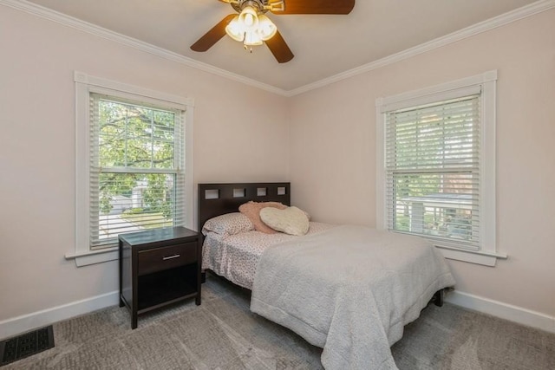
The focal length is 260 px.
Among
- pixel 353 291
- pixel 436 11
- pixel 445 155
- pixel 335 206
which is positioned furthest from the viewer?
pixel 335 206

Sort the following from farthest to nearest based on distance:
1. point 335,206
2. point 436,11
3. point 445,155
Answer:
point 335,206 → point 445,155 → point 436,11

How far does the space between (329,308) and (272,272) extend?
543 mm

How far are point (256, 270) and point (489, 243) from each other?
2.02 metres

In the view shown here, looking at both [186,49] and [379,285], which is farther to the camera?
[186,49]

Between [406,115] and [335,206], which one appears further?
[335,206]

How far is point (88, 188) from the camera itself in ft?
7.36

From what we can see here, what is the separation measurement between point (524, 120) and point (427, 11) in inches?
46.2

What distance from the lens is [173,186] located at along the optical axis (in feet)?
9.31

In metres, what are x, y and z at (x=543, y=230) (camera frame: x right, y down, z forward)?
(2.08, 0.35, 2.03)

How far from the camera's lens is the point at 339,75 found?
3.25m

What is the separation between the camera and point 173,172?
2793 millimetres

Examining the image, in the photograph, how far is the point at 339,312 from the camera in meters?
1.43

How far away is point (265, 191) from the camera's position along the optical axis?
3.59 meters

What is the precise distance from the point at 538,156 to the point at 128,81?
141 inches

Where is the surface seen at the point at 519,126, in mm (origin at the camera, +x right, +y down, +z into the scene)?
(1971, -481, 2111)

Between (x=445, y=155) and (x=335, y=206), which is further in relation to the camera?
(x=335, y=206)

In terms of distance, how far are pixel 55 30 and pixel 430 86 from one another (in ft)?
11.0

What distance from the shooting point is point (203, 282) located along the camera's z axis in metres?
2.86

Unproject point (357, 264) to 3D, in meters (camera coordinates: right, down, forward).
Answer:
(0.52, 0.51, 1.67)

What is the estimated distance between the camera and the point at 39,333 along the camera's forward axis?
76.9 inches

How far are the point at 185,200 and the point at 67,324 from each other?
1.40m

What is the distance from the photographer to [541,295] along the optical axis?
2.03 meters
